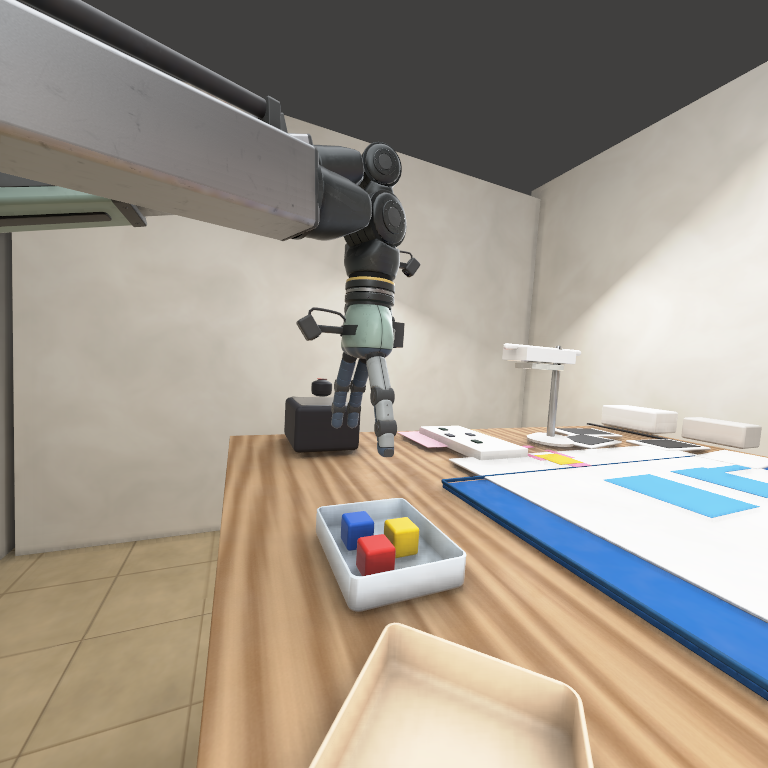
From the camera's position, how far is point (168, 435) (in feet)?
5.813

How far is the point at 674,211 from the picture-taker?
1.797m

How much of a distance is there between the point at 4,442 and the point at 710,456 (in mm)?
2711

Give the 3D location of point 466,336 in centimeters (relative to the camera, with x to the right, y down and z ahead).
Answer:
(59.0, -34.0, 244.6)

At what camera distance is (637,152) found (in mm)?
1975

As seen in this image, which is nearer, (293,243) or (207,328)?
(207,328)

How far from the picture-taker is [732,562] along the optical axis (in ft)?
1.375

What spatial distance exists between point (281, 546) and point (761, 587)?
1.764ft

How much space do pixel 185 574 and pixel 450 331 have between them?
6.597ft

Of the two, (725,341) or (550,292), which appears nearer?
(725,341)

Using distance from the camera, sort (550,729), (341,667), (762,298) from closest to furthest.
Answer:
(550,729), (341,667), (762,298)

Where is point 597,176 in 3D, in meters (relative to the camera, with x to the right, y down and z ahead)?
(1.370, -1.332, 2.194)

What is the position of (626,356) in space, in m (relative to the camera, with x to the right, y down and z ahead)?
(1.417, -0.161, 1.998)

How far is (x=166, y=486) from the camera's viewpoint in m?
1.787

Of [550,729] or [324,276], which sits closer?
[550,729]

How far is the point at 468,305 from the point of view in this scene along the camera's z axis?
2430 mm

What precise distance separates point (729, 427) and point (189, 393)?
2.310 meters

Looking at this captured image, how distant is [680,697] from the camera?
25.1 cm

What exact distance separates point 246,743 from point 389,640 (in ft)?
0.341

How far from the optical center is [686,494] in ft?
2.137

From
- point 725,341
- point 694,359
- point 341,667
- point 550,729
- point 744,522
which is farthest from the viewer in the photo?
point 694,359

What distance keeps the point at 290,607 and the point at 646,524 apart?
0.519 meters

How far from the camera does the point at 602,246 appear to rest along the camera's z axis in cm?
215.0
